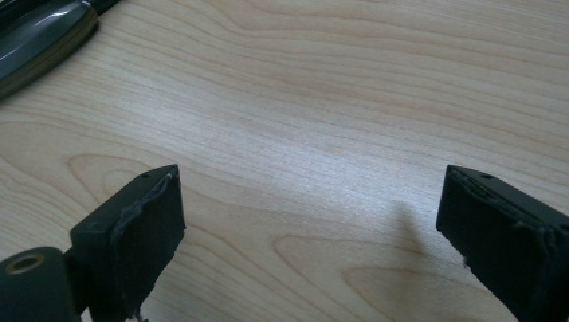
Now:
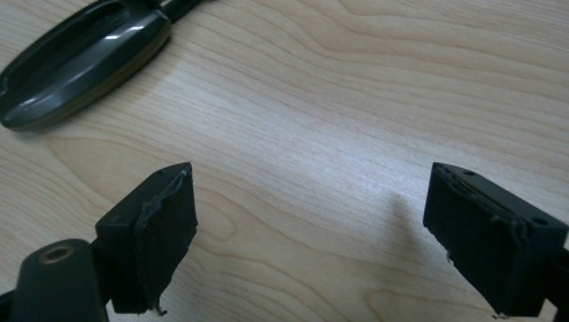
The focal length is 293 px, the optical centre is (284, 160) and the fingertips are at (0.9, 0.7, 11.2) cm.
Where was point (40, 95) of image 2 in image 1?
out of view
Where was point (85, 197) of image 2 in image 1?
[8, 176]
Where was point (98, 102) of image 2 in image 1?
[24, 88]
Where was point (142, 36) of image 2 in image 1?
[64, 22]
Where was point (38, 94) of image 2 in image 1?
out of view
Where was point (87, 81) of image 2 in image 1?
[9, 65]
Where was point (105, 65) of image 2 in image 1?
[26, 50]
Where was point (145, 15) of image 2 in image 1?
[68, 3]
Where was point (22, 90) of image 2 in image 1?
out of view
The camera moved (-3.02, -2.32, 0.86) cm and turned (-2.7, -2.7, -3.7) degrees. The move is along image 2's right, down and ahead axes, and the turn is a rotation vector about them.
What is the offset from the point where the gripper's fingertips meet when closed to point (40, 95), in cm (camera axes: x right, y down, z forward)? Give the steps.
Match in image 1: out of view, so can't triangulate
Depth by eye ~ 12.9 cm
Right of the camera = (x - centre x) * depth / focal length = (40 - 284) * 12.9 / 293 = -10.7 cm
Down from the camera = (y - centre y) * depth / focal length = (95 - 160) * 12.9 / 293 = -2.9 cm
From the fingertips = (right, down, depth) - fingertips = (-10.7, -2.9, 12.9) - (0.9, 0.7, 11.2) = (-11.6, -3.6, 1.7) cm
Would the fingertips close on that exact spot? no
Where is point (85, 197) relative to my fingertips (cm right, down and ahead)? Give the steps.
Match in image 1: (8, 176)
Lens distortion: small
Corrected for the turn = (8, 176) rotated by (2.7, 2.7, 3.7) degrees = (33, 145)
Shift in x = 33 - 85 = -52 px
Pixels from centre = 33 - 284 = -251 px
Depth = (focal length * move right - pixels from centre * move ahead) / shift = (293 * (-3.02) - (-251) * 0.86) / (-52) = (-884.86 - (-215.86)) / (-52) = -669 / (-52) = 12.9 cm
Right of the camera ~ -8.9 cm
Down from the camera ~ 1.7 cm
From the fingertips = (right, down, depth) - fingertips = (-8.9, 1.7, 12.9) - (0.9, 0.7, 11.2) = (-9.8, 1.0, 1.7) cm
Would the fingertips close on that exact spot? no
